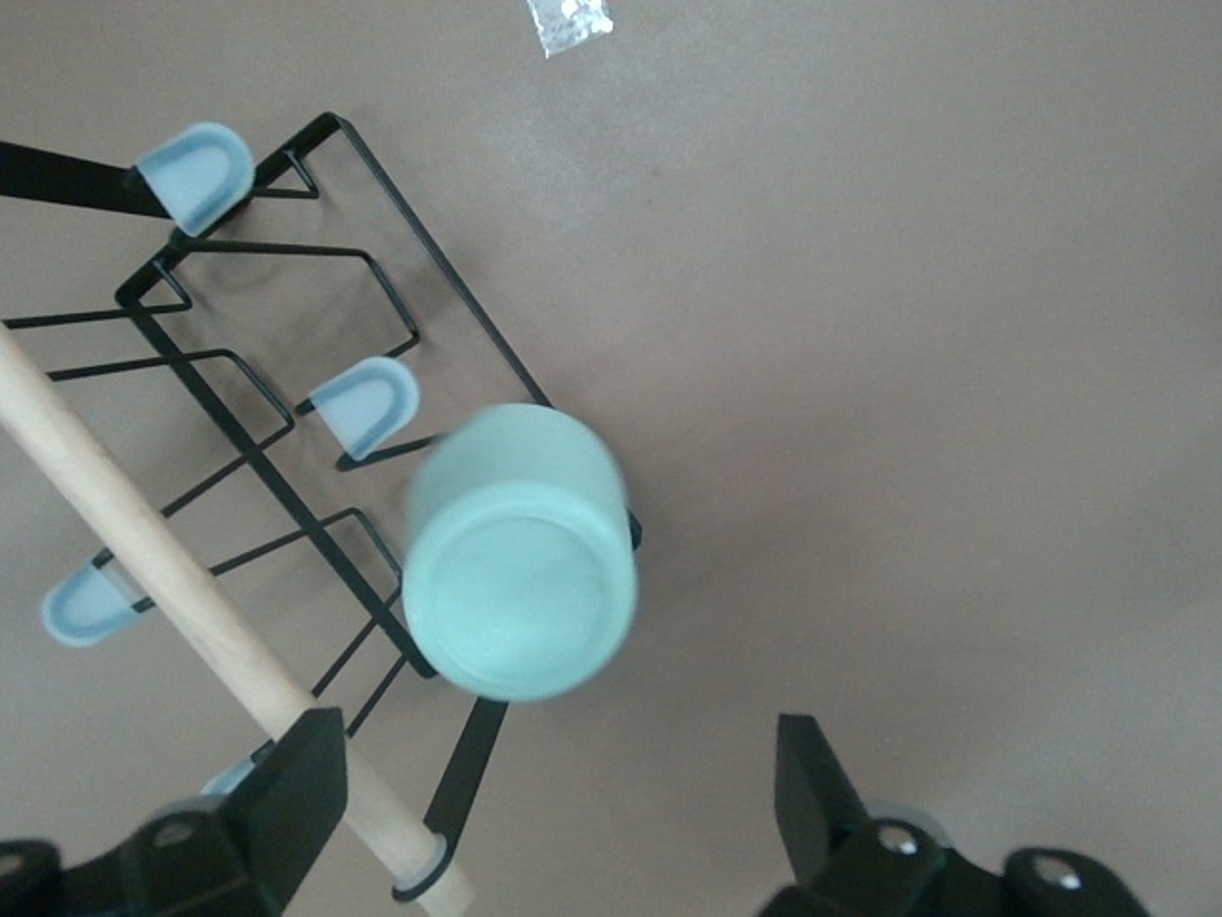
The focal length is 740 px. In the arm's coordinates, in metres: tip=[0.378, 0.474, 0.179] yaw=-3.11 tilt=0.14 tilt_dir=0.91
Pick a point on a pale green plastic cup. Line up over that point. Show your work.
Pale green plastic cup: pixel (520, 572)
Going straight down, the gripper lands at: (589, 640)
Gap right in the image ≈ -0.019 m
Gap up in the image ≈ 0.020 m
Image right, in the arm's axes = (cos(yaw), sin(yaw)) = (cos(-3.11), sin(-3.11)) = (-1.000, -0.032)
Image up, in the arm's axes = (-sin(yaw), cos(yaw)) = (0.032, -1.000)
Move = gap right × image right + gap up × image up = -0.019 × (-1.000, -0.032) + 0.020 × (0.032, -1.000) = (0.020, -0.019) m
New position = tip + move = (0.378, 0.474) + (0.020, -0.019) = (0.398, 0.455) m
Length of the move = √(0.020² + (-0.019)²) = 0.028 m
Lined up before moving (within 0.02 m)? 0.028 ≥ 0.02, so no
